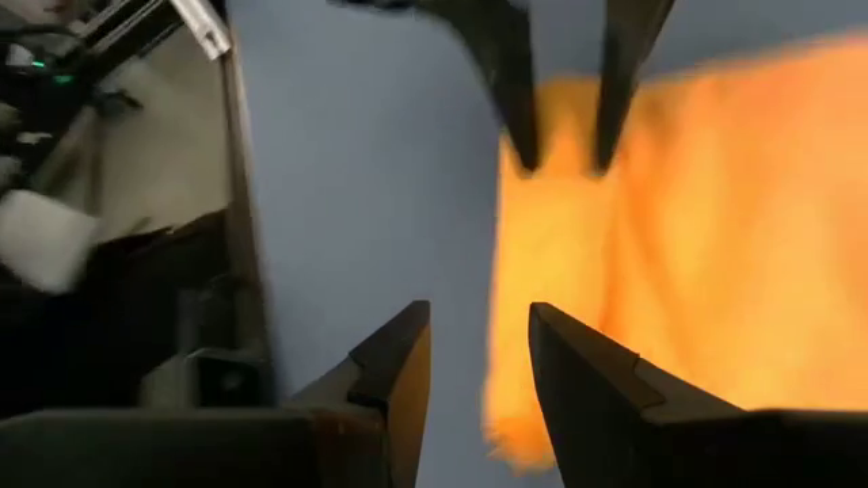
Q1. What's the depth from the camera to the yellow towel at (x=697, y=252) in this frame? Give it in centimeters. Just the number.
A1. 16.9

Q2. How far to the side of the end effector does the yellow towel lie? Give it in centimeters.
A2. 9.1 right

